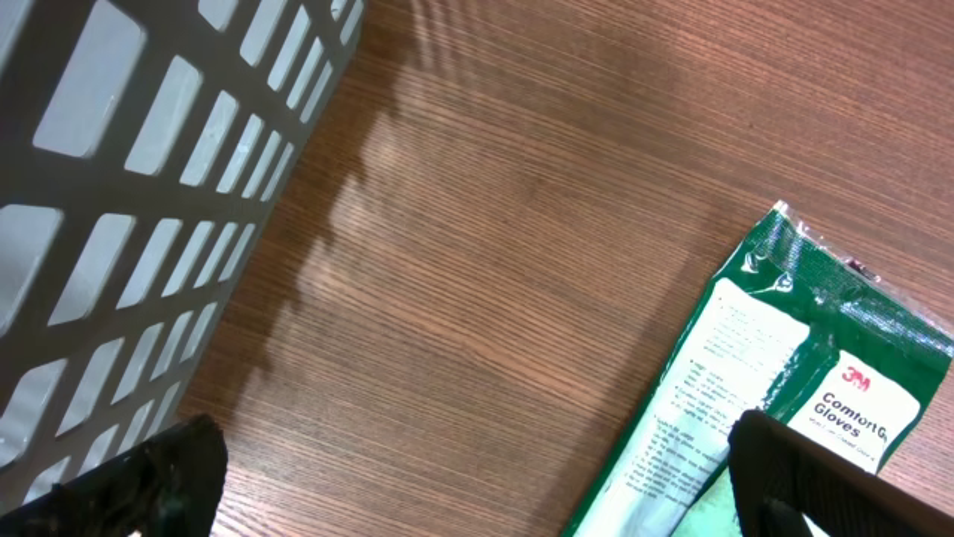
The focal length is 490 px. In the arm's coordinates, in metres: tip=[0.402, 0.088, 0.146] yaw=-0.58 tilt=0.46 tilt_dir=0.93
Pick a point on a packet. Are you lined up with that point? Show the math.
Packet: at (807, 345)
Going straight down, the gripper lands at: (469, 336)
Error right in the image ≈ 0.172 m
Error up in the image ≈ -0.002 m
Image right, in the arm's axes = (cos(yaw), sin(yaw)) = (cos(-0.58), sin(-0.58)) = (0.836, -0.548)
Image up, in the arm's axes = (-sin(yaw), cos(yaw)) = (0.548, 0.836)
Move = error right × image right + error up × image up = 0.172 × (0.836, -0.548) + (-0.002) × (0.548, 0.836) = (0.143, -0.096) m
Target = tip + move = (0.402, 0.088) + (0.143, -0.096) = (0.545, -0.008) m
Distance to move = √(0.143² + (-0.096)²) = 0.172 m
Lined up (within 0.02 m)? 0.172 ≥ 0.02, so no
